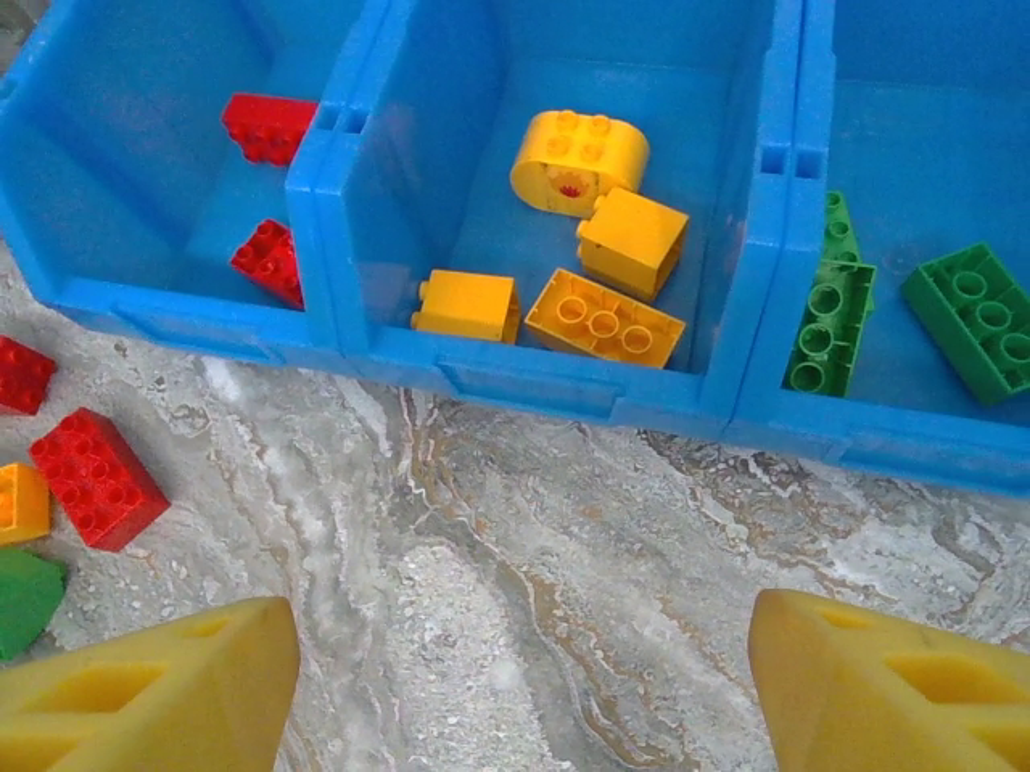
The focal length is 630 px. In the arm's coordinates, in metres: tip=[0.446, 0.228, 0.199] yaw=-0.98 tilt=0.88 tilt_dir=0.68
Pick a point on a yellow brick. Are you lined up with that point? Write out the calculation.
Yellow brick: pixel (631, 242)
Where the gripper would land if it went straight down: (573, 657)
Gap right in the picture ≈ 0.038 m
Gap up in the picture ≈ 0.167 m
Picture right, in the arm's axes = (cos(yaw), sin(yaw)) = (cos(-0.98), sin(-0.98)) = (0.557, -0.830)
Picture up, in the arm's axes = (-sin(yaw), cos(yaw)) = (0.830, 0.557)
Move = gap right × picture right + gap up × picture up = 0.038 × (0.557, -0.830) + 0.167 × (0.830, 0.557) = (0.160, 0.061) m
New position = tip + move = (0.446, 0.228) + (0.160, 0.061) = (0.606, 0.289) m
Distance to move = √(0.160² + 0.061²) = 0.171 m
Lined up (within 0.02 m)? 0.171 ≥ 0.02, so no
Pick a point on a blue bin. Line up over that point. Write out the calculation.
Blue bin: pixel (913, 119)
Where the gripper would land if it went straight down: (573, 657)
Gap right in the picture ≈ 0.190 m
Gap up in the picture ≈ 0.248 m
Picture right, in the arm's axes = (cos(yaw), sin(yaw)) = (cos(-0.98), sin(-0.98)) = (0.557, -0.830)
Picture up, in the arm's axes = (-sin(yaw), cos(yaw)) = (0.830, 0.557)
Move = gap right × picture right + gap up × picture up = 0.190 × (0.557, -0.830) + 0.248 × (0.830, 0.557) = (0.312, -0.020) m
New position = tip + move = (0.446, 0.228) + (0.312, -0.020) = (0.758, 0.208) m
Distance to move = √(0.312² + (-0.020)²) = 0.313 m
Lined up before the move (within 0.02 m)? 0.313 ≥ 0.02, so no
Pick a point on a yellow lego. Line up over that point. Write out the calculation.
Yellow lego: pixel (576, 156)
Where the gripper would land if it went straight down: (573, 657)
Gap right in the picture ≈ 0.016 m
Gap up in the picture ≈ 0.212 m
Picture right, in the arm's axes = (cos(yaw), sin(yaw)) = (cos(-0.98), sin(-0.98)) = (0.557, -0.830)
Picture up, in the arm's axes = (-sin(yaw), cos(yaw)) = (0.830, 0.557)
Move = gap right × picture right + gap up × picture up = 0.016 × (0.557, -0.830) + 0.212 × (0.830, 0.557) = (0.185, 0.105) m
New position = tip + move = (0.446, 0.228) + (0.185, 0.105) = (0.631, 0.333) m
Distance to move = √(0.185² + 0.105²) = 0.213 m
Lined up before the move (within 0.02 m)? 0.213 ≥ 0.02, so no
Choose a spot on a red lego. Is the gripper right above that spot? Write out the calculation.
Red lego: pixel (108, 497)
Where the gripper would land if it went straight down: (573, 657)
Gap right in the picture ≈ -0.201 m
Gap up in the picture ≈ 0.069 m
Picture right, in the arm's axes = (cos(yaw), sin(yaw)) = (cos(-0.98), sin(-0.98)) = (0.557, -0.830)
Picture up, in the arm's axes = (-sin(yaw), cos(yaw)) = (0.830, 0.557)
Move = gap right × picture right + gap up × picture up = -0.201 × (0.557, -0.830) + 0.069 × (0.830, 0.557) = (-0.055, 0.205) m
New position = tip + move = (0.446, 0.228) + (-0.055, 0.205) = (0.391, 0.433) m
Distance to move = √((-0.055)² + 0.205²) = 0.212 m
Lined up (within 0.02 m)? 0.212 ≥ 0.02, so no
